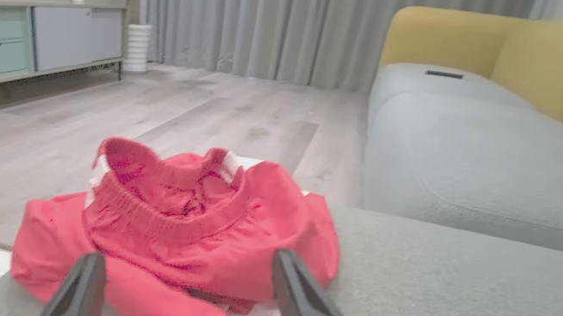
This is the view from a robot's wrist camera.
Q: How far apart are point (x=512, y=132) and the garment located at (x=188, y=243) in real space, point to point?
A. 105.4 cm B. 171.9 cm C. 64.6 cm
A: A. 105.4 cm
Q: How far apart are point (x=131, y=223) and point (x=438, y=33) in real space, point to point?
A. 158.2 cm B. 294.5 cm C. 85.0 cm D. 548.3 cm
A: B. 294.5 cm
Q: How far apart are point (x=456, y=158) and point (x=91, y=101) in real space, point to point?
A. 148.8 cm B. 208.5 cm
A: B. 208.5 cm
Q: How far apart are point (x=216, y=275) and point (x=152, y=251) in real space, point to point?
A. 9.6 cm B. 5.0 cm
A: B. 5.0 cm
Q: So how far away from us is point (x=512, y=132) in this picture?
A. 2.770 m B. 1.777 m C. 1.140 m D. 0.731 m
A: C. 1.140 m
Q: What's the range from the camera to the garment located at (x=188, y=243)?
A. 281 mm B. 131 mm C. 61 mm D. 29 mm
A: A. 281 mm
